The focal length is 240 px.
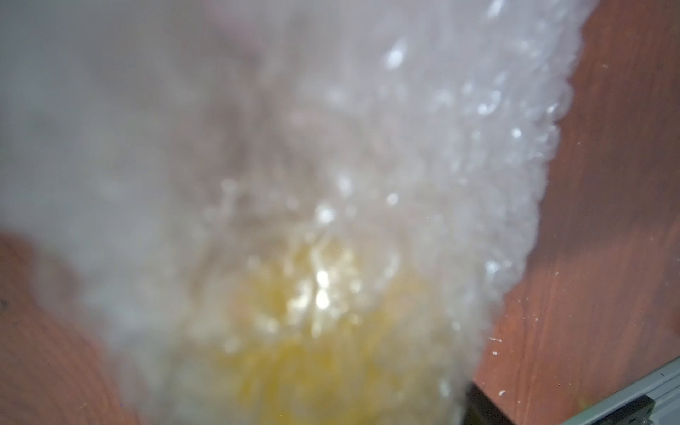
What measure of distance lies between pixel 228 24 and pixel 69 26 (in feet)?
0.158

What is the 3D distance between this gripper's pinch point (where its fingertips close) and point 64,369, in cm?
12.5

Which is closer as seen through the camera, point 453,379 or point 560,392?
point 453,379

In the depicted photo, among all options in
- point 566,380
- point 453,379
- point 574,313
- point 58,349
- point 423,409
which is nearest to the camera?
point 453,379

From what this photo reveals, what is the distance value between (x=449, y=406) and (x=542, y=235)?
15.4 cm

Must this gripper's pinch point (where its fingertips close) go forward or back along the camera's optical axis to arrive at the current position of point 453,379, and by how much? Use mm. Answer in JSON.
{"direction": "back", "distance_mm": 20}

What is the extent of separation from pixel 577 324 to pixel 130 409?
0.345m

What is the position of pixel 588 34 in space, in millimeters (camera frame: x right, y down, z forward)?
(136, -92, 128)

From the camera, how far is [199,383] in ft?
0.418

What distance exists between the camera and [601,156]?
163 mm

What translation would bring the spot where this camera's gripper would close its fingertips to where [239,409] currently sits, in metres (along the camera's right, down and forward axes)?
(-0.053, 0.048, 0.035)

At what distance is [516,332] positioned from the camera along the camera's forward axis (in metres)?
0.198

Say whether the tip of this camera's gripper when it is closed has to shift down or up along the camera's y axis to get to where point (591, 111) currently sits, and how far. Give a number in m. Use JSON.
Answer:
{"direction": "up", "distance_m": 0.112}

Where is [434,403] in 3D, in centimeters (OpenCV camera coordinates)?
(3.5, 6.2, 8.4)

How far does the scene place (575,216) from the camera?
0.174 meters

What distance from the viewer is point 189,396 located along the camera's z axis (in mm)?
128

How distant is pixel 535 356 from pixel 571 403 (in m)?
0.128

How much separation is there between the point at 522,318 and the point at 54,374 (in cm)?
29.4

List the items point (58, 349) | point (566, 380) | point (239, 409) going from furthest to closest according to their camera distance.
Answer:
point (566, 380) → point (239, 409) → point (58, 349)

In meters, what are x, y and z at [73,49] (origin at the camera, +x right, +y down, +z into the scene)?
(-0.086, -0.052, 0.078)

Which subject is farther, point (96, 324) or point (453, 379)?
point (96, 324)

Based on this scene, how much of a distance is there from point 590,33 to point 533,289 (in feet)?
0.519

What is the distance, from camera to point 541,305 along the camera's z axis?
7.70 inches

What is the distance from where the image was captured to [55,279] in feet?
0.318

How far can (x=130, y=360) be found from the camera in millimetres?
115

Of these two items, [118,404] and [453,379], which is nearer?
[453,379]

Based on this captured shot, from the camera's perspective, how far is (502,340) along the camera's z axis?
0.195 metres
